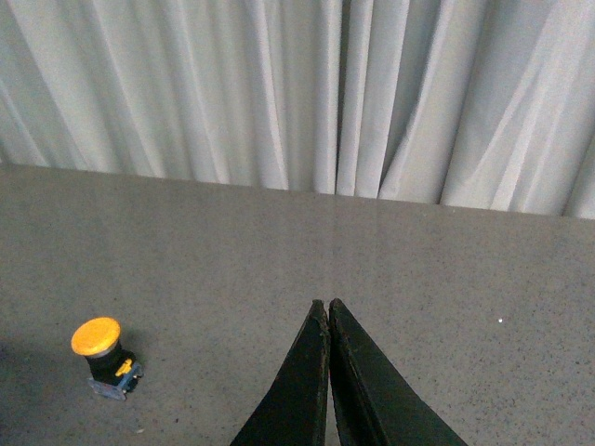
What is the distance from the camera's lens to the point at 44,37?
0.630m

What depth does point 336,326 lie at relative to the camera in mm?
85

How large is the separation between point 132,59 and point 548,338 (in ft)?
2.344

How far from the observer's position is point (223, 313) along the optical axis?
418 mm

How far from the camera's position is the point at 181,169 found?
73.5 centimetres

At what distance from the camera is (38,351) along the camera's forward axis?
1.241 ft

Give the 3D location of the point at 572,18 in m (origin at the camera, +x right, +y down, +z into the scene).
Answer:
(0.309, -0.236, 0.414)

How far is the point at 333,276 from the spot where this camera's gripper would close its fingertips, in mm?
371

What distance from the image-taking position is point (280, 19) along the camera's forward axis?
0.536 meters

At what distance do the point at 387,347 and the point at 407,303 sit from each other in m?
0.073

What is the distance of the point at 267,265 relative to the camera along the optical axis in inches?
19.30

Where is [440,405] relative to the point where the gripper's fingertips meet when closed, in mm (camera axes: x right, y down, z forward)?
(115, 131, 216)

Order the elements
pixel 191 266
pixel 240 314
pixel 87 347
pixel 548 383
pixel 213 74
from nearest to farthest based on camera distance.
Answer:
pixel 87 347 → pixel 548 383 → pixel 240 314 → pixel 191 266 → pixel 213 74

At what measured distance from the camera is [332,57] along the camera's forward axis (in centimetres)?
51.8

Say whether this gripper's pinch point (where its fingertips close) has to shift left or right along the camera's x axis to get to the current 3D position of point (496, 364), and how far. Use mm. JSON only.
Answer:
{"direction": "right", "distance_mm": 181}

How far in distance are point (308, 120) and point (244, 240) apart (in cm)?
23.0

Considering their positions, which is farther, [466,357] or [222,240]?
[222,240]

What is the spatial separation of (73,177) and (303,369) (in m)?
0.828

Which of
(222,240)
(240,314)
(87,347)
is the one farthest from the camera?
(222,240)

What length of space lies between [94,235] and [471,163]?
0.580 meters

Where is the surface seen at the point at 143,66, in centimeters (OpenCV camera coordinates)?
(-26.6, -27.8, 63.3)

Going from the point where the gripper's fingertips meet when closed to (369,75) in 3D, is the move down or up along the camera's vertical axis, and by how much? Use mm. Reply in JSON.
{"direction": "up", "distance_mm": 235}

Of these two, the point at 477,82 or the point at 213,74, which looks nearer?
the point at 477,82

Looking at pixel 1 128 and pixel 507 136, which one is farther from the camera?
pixel 1 128

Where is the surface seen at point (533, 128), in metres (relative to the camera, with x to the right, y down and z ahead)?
(0.322, -0.135, 0.502)

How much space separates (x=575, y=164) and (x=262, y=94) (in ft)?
1.561

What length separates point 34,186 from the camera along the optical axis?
28.33 inches
